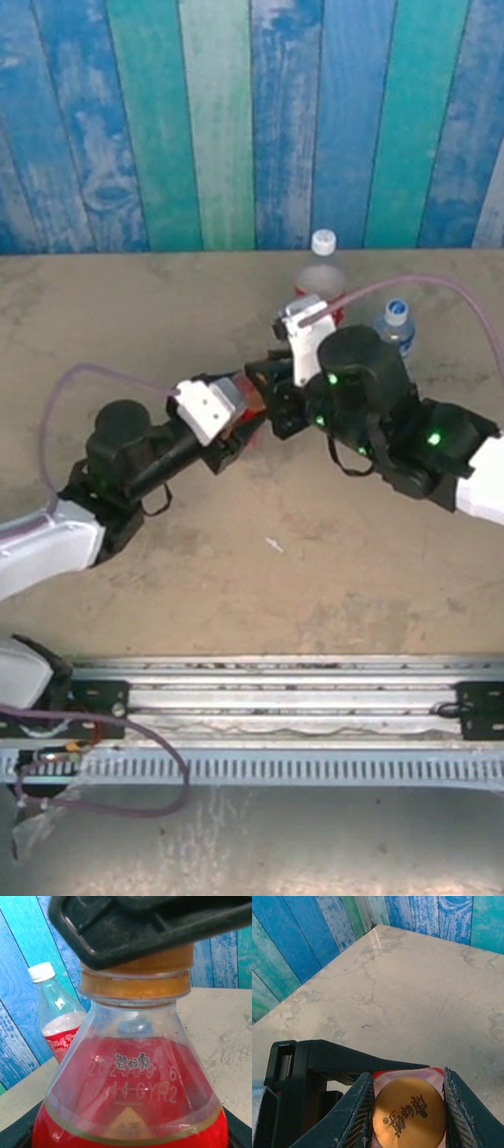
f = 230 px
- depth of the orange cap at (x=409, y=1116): 2.9 inches.
